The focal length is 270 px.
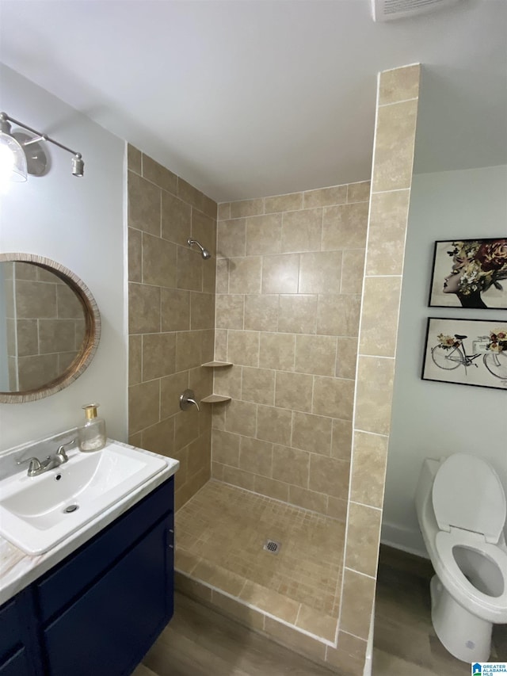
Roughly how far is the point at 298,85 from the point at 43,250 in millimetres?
1192

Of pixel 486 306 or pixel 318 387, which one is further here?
pixel 318 387

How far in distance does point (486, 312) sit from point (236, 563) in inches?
82.2

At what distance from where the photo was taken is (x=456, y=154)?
1410mm

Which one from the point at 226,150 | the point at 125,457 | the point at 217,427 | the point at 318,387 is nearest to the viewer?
the point at 125,457

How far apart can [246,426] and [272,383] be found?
0.45m

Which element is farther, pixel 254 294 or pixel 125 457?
pixel 254 294

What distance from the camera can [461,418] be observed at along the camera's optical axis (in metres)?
1.62

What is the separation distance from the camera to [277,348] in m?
2.05

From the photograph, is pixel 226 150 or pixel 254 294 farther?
pixel 254 294

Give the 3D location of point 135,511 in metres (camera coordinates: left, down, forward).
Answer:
(0.44, 0.65, 1.00)

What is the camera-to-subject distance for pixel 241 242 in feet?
6.93

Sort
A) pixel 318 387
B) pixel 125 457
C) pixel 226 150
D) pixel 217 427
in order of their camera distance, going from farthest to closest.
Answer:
pixel 217 427 > pixel 318 387 > pixel 226 150 > pixel 125 457

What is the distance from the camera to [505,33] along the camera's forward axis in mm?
786

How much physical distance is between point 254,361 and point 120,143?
5.15 ft

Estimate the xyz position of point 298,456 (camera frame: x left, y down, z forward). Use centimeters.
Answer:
(-34, 90, 205)

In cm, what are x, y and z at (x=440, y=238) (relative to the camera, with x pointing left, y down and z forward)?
(-113, -60, 162)

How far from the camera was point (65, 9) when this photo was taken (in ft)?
2.51

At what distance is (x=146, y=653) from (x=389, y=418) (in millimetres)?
1461

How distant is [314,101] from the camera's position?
1.08m

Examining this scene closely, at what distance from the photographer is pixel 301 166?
1568 mm

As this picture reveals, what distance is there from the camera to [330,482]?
1.97 m

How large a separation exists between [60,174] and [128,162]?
393 millimetres
